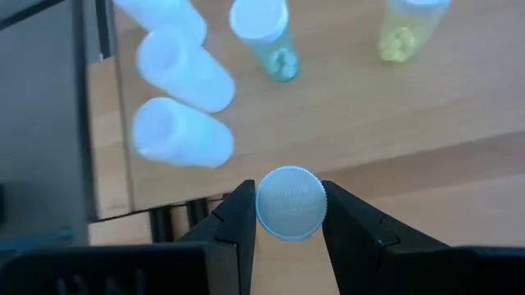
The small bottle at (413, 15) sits 4.3 inches from the camera.
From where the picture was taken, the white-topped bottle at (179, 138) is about 4.9 inches away.
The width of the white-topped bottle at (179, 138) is 1.2 inches.
